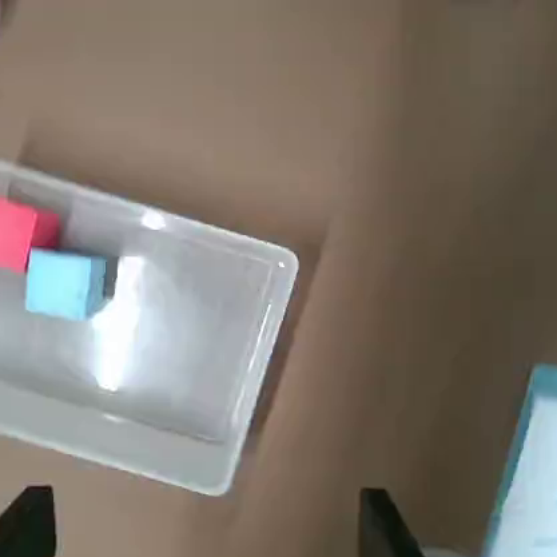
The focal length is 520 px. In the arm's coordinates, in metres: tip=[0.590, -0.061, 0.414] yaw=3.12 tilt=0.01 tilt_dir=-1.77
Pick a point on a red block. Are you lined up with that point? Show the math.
Red block: pixel (4, 227)
Where the gripper would land: (235, 329)
Gap right in the image ≈ -0.219 m
Gap up in the image ≈ 0.107 m
Image right, in the arm's axes = (cos(yaw), sin(yaw)) = (cos(3.12), sin(3.12)) = (-1.000, 0.022)
Image up, in the arm's axes = (-sin(yaw), cos(yaw)) = (-0.022, -1.000)
Move = gap right × image right + gap up × image up = -0.219 × (-1.000, 0.022) + 0.107 × (-0.022, -1.000) = (0.217, -0.112) m
Goal = tip + move = (0.590, -0.061) + (0.217, -0.112) = (0.807, -0.173) m
Length of the move = √(0.217² + (-0.112)²) = 0.244 m
Lined up (within 0.02 m)? 0.244 ≥ 0.02, so no
